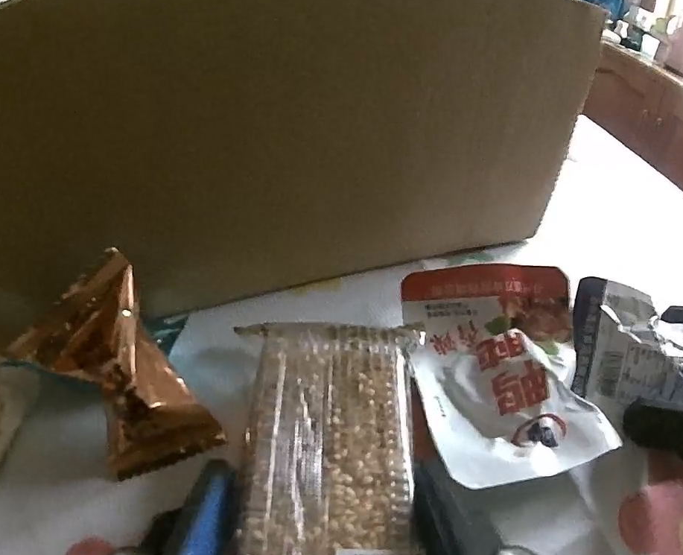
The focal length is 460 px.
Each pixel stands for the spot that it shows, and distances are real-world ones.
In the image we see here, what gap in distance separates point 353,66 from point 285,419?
10.0 centimetres

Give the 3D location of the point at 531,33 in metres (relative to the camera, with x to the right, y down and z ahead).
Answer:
(0.066, -0.088, 0.135)

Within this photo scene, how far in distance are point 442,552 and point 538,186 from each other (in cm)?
16.5

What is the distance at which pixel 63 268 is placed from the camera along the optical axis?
12.8 cm

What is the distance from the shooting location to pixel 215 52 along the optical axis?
0.106 meters

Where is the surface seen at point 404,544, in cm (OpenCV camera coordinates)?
(1.4, 5.7, 8.7)

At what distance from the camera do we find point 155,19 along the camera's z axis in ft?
0.305

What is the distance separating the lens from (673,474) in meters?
0.124

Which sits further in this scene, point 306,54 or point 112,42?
point 306,54

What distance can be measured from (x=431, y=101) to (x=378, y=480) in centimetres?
11.6

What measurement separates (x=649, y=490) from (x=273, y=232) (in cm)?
16.0

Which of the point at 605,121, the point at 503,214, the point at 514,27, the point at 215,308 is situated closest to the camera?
the point at 514,27

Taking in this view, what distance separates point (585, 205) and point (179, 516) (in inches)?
10.96

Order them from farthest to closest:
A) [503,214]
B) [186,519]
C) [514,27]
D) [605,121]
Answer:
[605,121]
[503,214]
[514,27]
[186,519]

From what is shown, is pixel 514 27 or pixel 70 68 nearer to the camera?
pixel 70 68

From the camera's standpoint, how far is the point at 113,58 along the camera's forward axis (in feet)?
0.311

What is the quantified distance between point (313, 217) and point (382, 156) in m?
0.032

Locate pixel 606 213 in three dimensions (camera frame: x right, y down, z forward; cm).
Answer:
(16.9, -4.7, 25.8)

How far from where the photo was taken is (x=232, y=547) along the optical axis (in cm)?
8.4

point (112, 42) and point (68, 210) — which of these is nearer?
point (112, 42)

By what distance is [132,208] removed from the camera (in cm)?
12.6

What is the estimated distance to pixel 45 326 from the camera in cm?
9.0

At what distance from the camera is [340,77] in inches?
4.93
